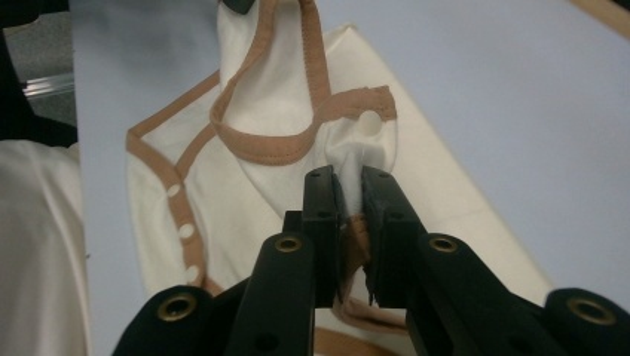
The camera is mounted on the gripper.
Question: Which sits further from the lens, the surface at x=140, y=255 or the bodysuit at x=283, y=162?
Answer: surface at x=140, y=255

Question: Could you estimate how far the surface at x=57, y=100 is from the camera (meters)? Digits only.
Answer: 1.063

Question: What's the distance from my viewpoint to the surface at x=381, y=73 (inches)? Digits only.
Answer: 10.8

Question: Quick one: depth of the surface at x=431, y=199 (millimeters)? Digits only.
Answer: 209

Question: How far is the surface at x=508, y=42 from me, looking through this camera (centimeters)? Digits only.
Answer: 30.9

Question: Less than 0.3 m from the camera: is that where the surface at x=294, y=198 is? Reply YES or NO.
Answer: YES.

